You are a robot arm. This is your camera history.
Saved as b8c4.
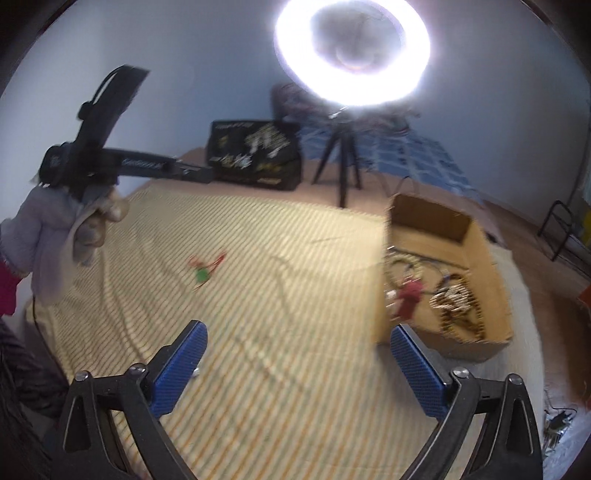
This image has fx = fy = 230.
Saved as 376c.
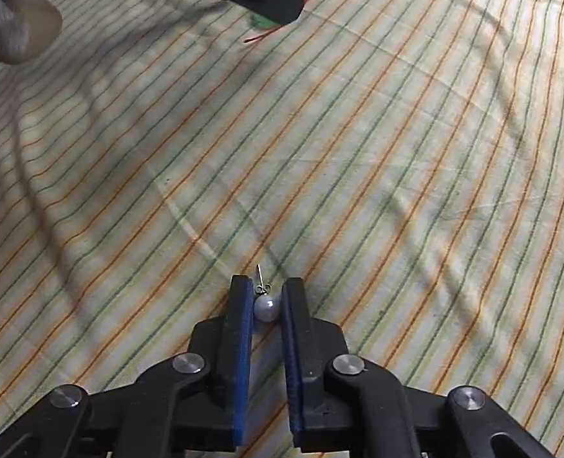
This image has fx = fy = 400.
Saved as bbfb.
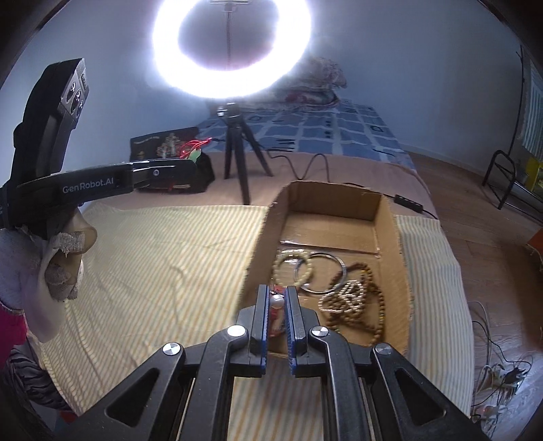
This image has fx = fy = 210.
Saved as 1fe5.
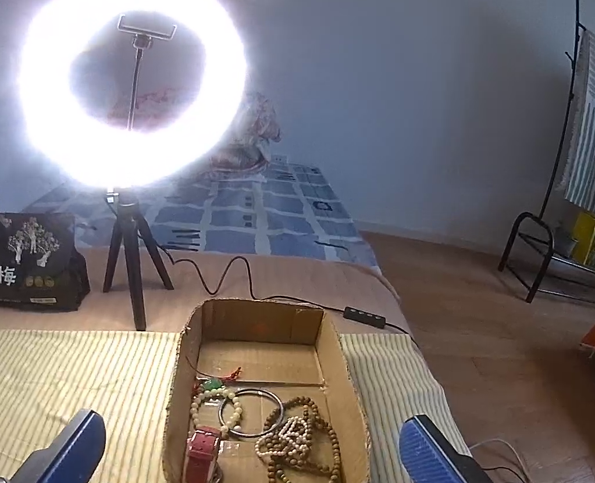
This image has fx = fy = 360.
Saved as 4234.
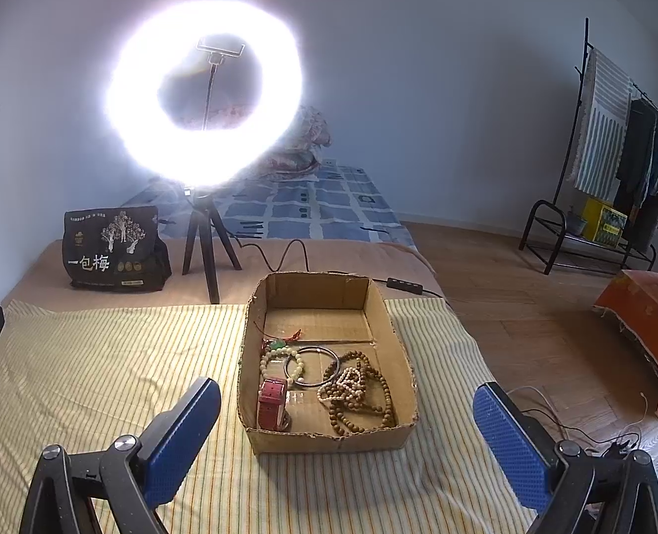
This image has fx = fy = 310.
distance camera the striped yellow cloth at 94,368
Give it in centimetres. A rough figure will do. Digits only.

32

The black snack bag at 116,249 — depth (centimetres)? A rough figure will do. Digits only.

46

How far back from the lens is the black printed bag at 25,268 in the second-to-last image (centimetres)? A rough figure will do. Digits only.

43

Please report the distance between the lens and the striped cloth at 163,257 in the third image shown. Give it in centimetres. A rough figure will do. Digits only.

33

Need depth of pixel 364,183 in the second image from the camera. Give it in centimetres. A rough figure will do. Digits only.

14

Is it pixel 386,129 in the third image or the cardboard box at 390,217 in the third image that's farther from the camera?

pixel 386,129 in the third image

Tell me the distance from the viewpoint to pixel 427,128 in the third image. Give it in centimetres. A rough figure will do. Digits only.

116

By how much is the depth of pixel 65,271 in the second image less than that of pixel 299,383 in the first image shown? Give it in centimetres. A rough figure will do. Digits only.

7

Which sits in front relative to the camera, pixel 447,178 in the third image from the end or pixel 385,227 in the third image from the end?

pixel 385,227 in the third image from the end

